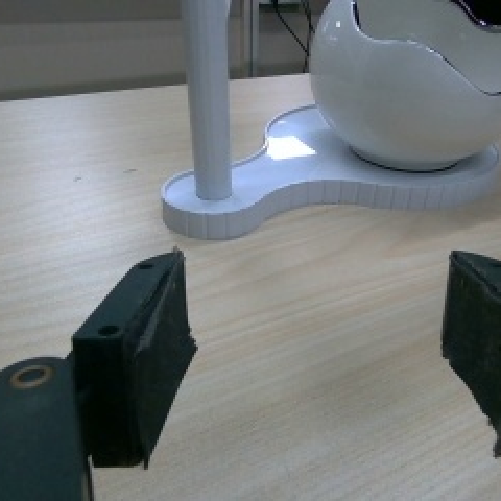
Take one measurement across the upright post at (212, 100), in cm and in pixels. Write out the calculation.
Real size ≈ 1.9 cm
Edges: (188, 100), (228, 100)
Size in the image = 228 - 188 = 40 px
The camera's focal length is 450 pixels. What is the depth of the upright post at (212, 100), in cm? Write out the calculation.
Distance = focal length × real size / size in the image = 450 × 1.9 / 40 = 21.4 cm
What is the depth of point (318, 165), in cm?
28.2
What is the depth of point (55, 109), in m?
0.404
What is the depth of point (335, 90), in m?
0.256
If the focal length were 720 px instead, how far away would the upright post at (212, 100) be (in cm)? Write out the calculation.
Distance = focal length × real size / size in the image = 720 × 1.9 / 40 = 34.2 cm
